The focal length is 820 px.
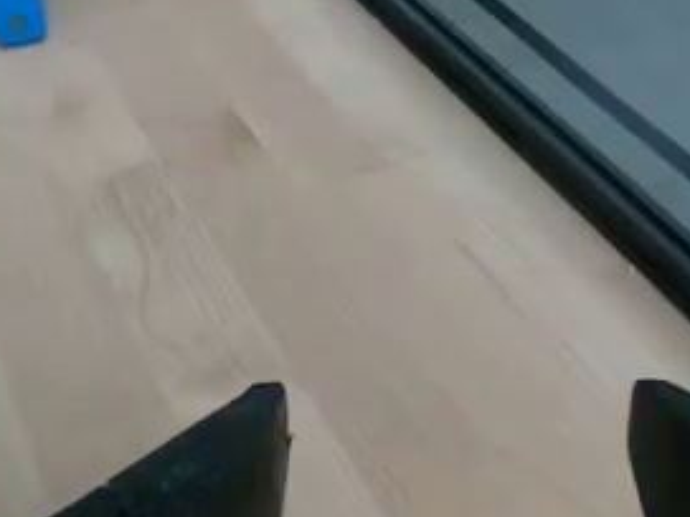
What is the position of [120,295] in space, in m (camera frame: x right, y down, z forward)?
(-0.089, 0.015, 0.332)

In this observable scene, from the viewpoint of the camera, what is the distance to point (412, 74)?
0.453 meters

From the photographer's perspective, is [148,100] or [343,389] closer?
[343,389]

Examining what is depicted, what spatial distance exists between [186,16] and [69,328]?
23.4 centimetres

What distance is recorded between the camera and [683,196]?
5.700ft

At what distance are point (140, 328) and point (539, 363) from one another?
0.155 meters

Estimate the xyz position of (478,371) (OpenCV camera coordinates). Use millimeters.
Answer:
(52, 44, 315)

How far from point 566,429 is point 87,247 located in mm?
207

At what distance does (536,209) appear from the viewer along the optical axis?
38.2 centimetres

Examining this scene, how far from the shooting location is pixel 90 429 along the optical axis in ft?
0.942

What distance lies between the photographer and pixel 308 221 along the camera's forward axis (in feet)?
1.206

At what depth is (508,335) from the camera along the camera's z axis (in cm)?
32.8

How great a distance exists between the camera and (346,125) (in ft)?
1.373

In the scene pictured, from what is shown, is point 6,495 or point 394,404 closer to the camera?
point 6,495

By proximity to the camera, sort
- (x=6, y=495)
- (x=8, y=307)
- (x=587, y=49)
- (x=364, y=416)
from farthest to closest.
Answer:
(x=587, y=49)
(x=8, y=307)
(x=364, y=416)
(x=6, y=495)

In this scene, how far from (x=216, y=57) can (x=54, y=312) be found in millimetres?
191

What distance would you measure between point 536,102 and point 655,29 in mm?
2057

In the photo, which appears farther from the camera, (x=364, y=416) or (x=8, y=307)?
(x=8, y=307)

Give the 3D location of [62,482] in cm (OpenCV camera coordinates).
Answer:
(-9.3, 7.4, 27.3)

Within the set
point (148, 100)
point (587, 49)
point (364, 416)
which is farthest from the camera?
point (587, 49)

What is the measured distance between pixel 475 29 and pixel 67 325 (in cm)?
201.7

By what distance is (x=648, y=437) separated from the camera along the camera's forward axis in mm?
98

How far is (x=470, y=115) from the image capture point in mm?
430
